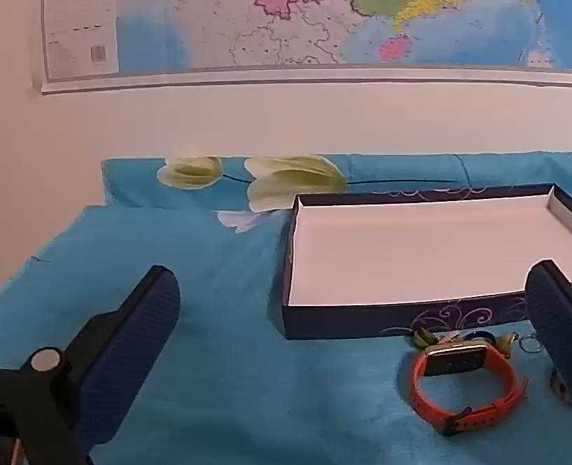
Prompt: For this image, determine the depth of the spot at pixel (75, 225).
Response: about 47.0 cm

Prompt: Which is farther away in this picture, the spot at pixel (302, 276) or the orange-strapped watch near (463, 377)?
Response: the spot at pixel (302, 276)

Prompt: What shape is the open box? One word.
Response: Rectangular

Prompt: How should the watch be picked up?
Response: Grip it gently by the strap and avoid pressing or scratching the screen.

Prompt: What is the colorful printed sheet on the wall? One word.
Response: Map

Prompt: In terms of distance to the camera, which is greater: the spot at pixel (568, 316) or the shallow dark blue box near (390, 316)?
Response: the shallow dark blue box near (390, 316)

